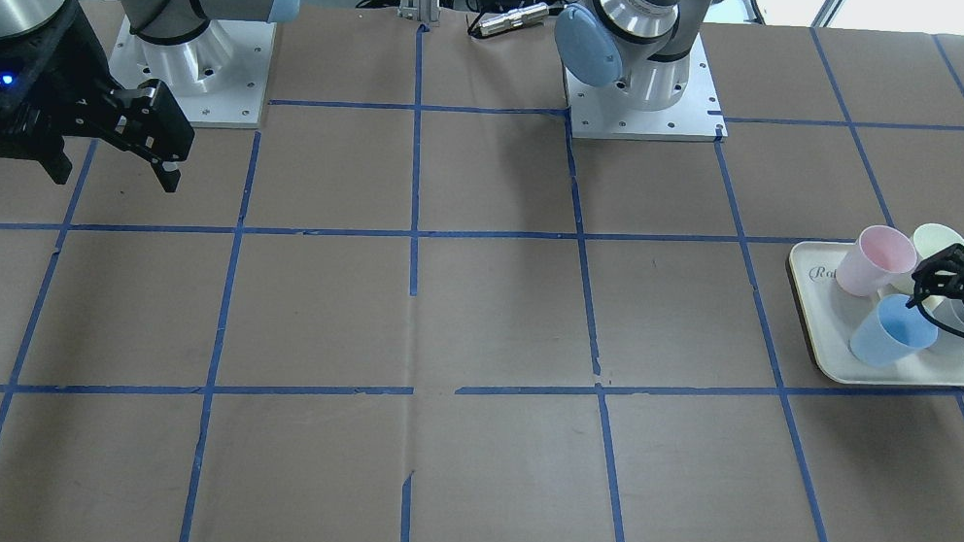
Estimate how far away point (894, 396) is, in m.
0.88
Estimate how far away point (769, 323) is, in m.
0.92
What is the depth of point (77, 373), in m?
0.84
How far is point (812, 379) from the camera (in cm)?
88.7
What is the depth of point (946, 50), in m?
1.22
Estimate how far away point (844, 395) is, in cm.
87.1
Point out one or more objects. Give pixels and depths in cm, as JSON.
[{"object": "aluminium frame post", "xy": [419, 0], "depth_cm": 115.8}, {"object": "silver metal cylinder", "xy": [512, 18], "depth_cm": 117.8}, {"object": "pink plastic cup", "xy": [880, 254], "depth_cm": 93.5}]
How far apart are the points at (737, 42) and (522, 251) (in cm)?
61.0
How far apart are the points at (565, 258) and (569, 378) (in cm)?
18.3
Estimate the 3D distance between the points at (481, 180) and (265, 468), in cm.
51.4
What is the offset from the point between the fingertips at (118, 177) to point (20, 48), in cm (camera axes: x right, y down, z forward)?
1.9, -5.3, -15.2
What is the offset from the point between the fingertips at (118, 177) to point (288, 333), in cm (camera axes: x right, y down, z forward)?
5.7, 15.1, 32.2
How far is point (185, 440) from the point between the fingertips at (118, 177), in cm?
36.7
